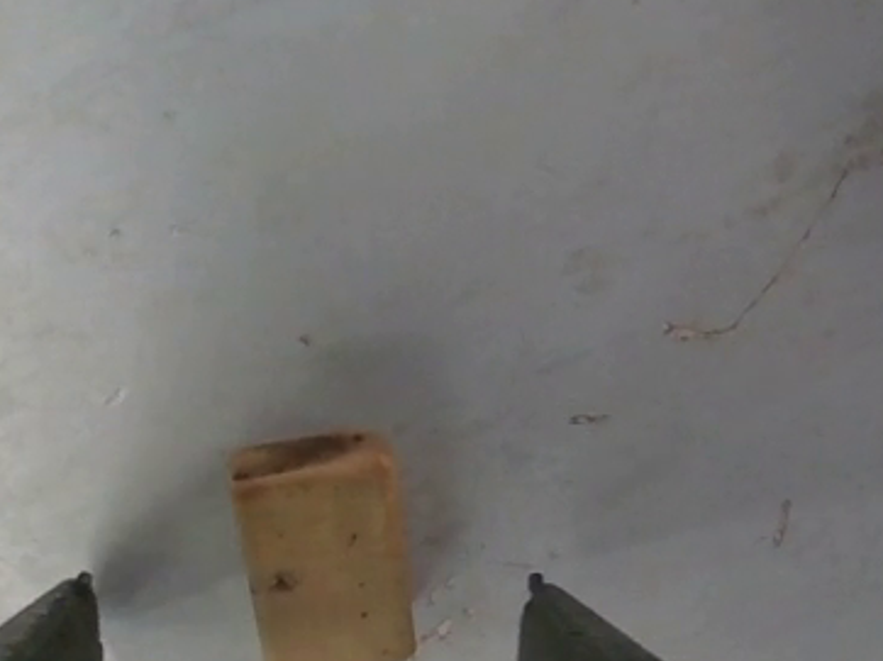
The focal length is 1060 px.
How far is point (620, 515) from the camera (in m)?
0.158
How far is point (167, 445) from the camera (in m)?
0.146
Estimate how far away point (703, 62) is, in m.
0.133
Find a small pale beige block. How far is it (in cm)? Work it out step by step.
Location: (313, 484)
Edges: (248, 568), (405, 543)
Apparent size = sqrt((405 - 248)^2 + (568 - 543)^2) = 159 px
Actual size ≈ 2.1 cm
Depth = focal length * actual size / apparent size = 1060 * 2.1 / 159 = 14.0 cm
